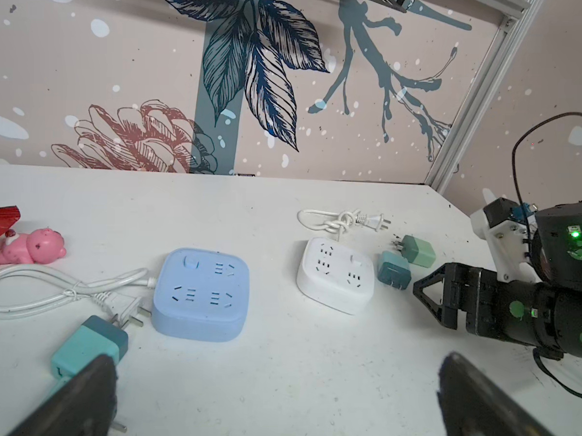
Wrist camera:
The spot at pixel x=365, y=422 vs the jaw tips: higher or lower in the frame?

lower

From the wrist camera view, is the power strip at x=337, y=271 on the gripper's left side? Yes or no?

no

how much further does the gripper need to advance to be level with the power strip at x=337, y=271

273mm

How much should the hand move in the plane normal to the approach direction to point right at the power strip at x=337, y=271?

85mm to the right, then 203mm down

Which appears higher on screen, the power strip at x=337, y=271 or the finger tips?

the power strip at x=337, y=271

